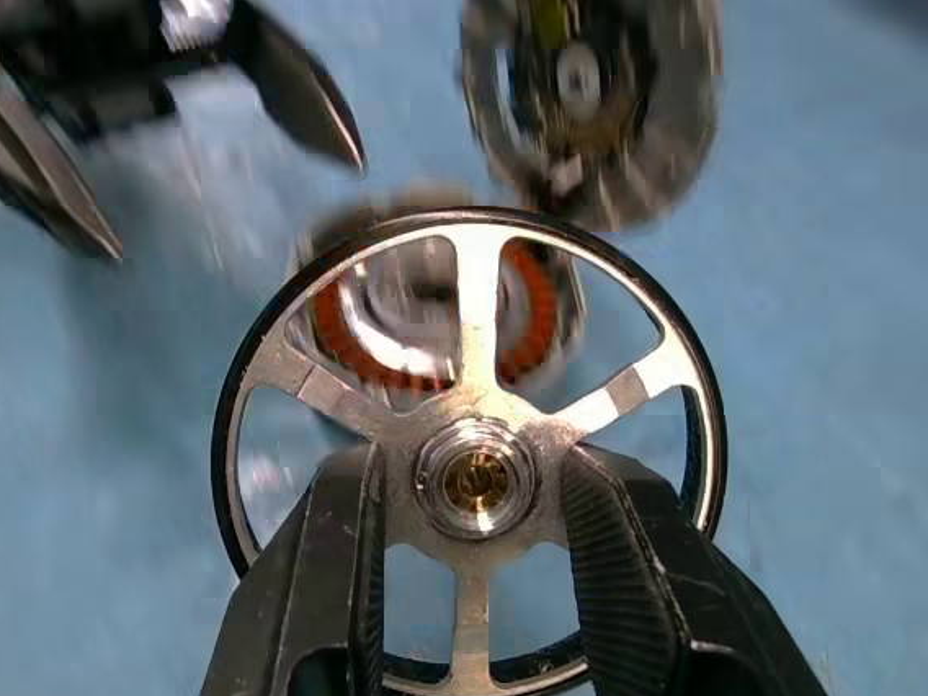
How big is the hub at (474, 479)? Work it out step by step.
Physical size ≈ 1.8 cm
Endpoints: (415, 479), (535, 479)
Size in the image = 535 - 415 = 120 px
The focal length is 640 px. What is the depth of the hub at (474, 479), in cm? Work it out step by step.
Distance = focal length · physical size / size in the image = 640 · 1.8 / 120 = 9.6 cm
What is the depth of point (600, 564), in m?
0.079
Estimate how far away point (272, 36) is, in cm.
19.2
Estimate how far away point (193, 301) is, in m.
0.221
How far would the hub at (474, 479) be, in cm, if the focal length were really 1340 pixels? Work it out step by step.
Distance = focal length · physical size / size in the image = 1340 · 1.8 / 120 = 20.1 cm
